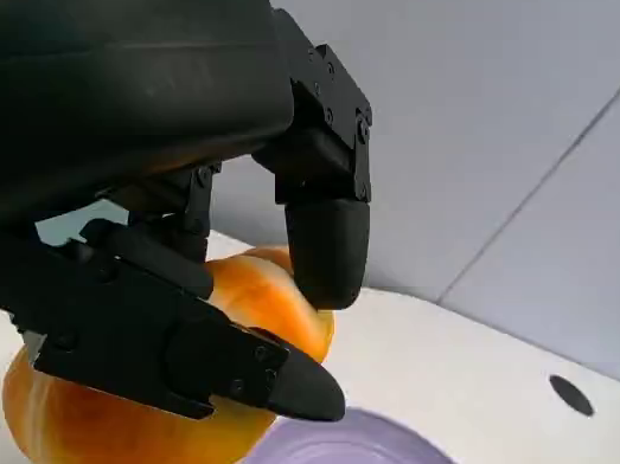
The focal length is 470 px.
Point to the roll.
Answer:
(140, 439)

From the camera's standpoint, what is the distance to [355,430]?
1.007 ft

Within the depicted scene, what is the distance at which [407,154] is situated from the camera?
1.440 feet

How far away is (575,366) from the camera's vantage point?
57.9cm

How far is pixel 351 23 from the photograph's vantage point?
1.240 feet

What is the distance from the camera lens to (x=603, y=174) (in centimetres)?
45.1

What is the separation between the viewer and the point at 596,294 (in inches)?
20.72

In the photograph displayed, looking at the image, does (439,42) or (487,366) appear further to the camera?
(487,366)

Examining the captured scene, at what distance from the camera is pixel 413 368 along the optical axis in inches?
16.53

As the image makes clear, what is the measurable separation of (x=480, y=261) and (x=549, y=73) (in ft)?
0.657

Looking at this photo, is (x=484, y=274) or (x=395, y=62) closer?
(x=395, y=62)

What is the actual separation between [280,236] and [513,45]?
0.897 feet

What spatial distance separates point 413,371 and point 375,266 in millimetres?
129

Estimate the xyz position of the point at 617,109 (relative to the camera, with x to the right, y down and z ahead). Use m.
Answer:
(0.269, -0.108, 0.416)

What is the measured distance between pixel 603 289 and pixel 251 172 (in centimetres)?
41.0

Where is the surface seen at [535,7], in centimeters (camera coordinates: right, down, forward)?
(17.4, -17.5, 36.9)

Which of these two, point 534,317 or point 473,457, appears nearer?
point 473,457

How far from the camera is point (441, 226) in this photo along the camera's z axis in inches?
19.07
